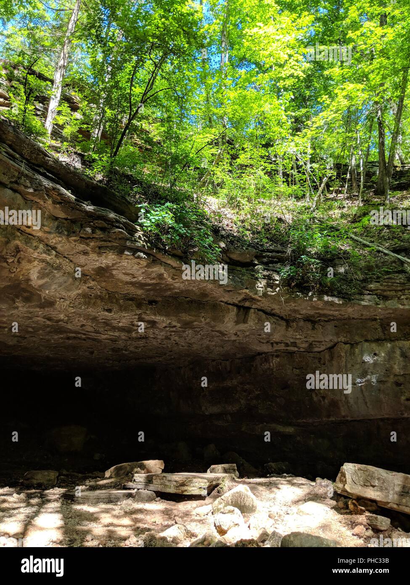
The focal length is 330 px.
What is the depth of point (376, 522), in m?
4.660
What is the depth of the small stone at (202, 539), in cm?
379.7
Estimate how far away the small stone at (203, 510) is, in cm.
522.3
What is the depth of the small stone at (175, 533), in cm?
418.0
